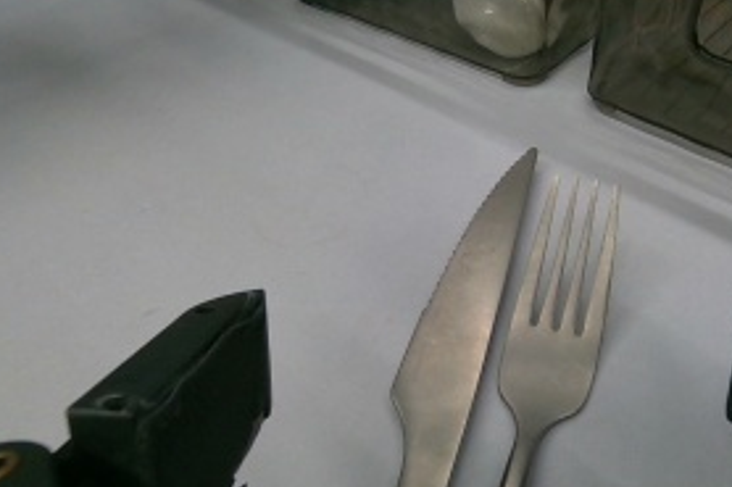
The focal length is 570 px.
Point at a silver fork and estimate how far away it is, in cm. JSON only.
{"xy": [549, 364], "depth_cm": 14.5}
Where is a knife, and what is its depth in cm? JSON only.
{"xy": [443, 359], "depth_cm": 14.8}
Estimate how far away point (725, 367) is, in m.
0.142
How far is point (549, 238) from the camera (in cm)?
17.3
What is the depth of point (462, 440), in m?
0.135
